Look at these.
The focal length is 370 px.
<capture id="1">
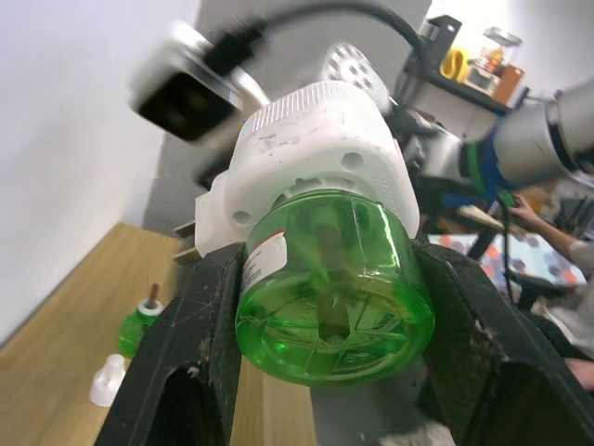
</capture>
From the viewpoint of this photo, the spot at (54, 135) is eleven inches away.
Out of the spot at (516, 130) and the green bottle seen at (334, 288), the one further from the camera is the spot at (516, 130).
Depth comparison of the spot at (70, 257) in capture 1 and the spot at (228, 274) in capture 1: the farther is the spot at (70, 257) in capture 1.
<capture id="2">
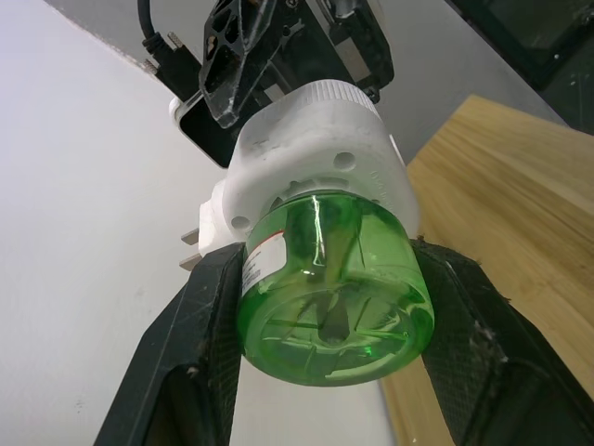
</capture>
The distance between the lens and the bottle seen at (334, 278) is three inches.
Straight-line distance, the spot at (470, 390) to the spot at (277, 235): two inches.
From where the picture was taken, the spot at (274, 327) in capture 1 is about three inches away.
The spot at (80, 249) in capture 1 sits seventeen inches from the camera.
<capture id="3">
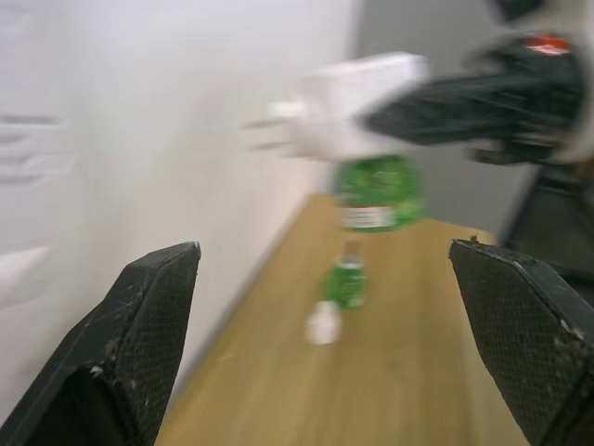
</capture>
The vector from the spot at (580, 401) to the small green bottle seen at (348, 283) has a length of thirteen inches.
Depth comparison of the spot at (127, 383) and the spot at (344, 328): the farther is the spot at (344, 328).
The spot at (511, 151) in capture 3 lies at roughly seven inches from the camera.
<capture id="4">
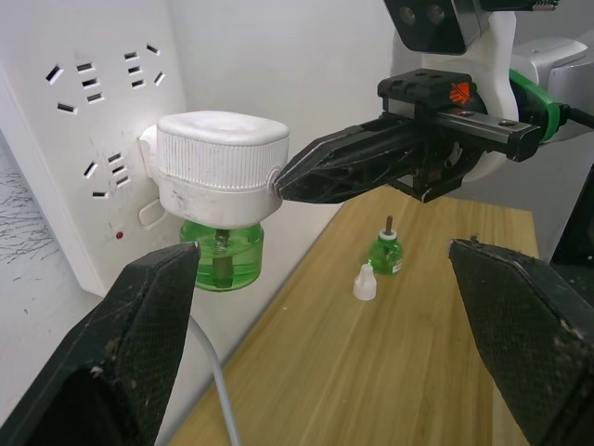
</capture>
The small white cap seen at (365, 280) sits seventeen inches from the camera.
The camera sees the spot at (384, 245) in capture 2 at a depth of three inches.
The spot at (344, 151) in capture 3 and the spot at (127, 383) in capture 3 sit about five inches from each other.
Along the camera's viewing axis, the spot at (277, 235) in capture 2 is three inches out.
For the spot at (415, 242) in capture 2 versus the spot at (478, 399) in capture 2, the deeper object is the spot at (415, 242) in capture 2.
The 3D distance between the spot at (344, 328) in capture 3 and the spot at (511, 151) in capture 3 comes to ten inches.
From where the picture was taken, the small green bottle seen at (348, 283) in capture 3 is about fifteen inches away.
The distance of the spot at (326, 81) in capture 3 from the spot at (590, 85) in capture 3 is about four inches.
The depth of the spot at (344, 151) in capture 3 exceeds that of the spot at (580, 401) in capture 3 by four inches.
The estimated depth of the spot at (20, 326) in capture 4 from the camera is seven inches.
